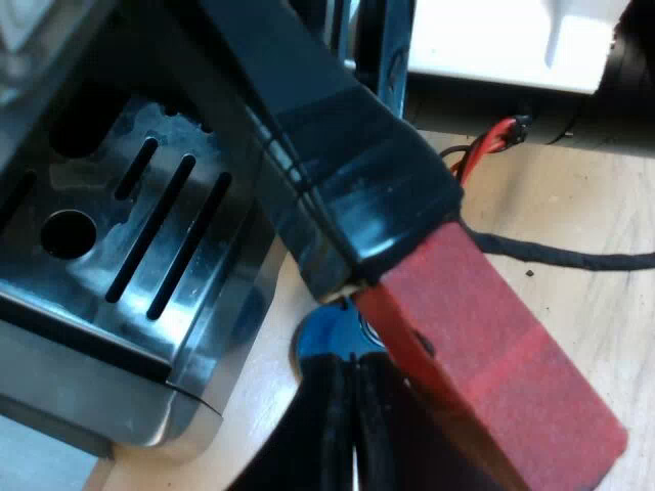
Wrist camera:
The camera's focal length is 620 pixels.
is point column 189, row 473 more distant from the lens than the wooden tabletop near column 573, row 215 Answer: nope
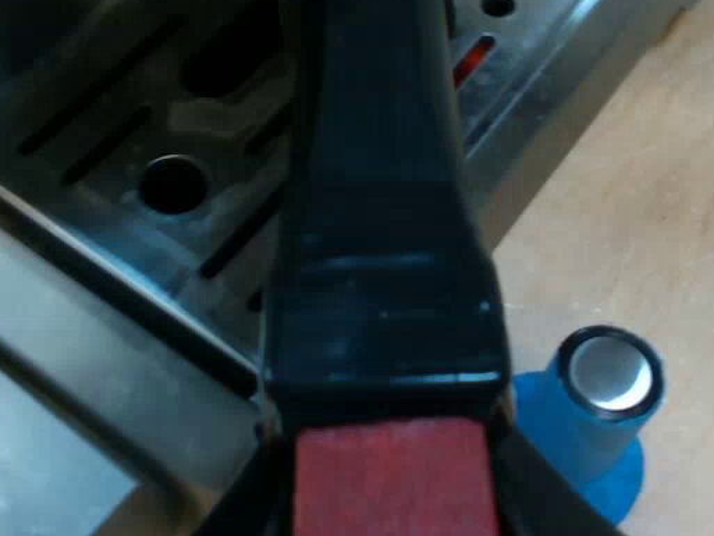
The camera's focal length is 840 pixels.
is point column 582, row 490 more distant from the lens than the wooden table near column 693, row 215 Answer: nope
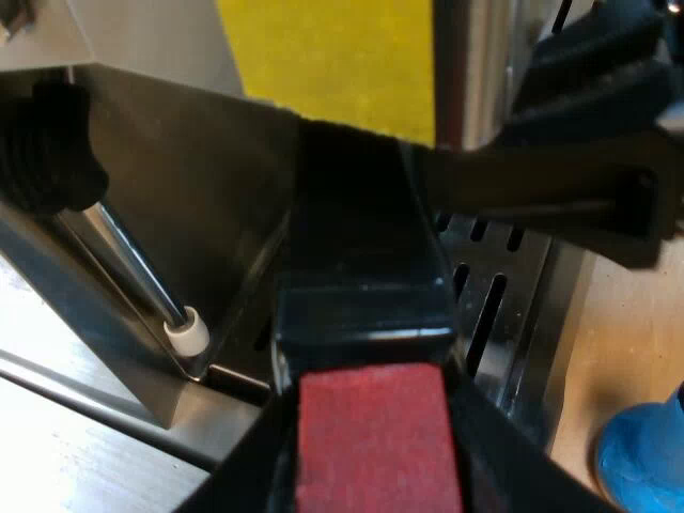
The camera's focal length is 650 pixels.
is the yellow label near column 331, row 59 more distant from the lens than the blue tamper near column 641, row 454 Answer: nope
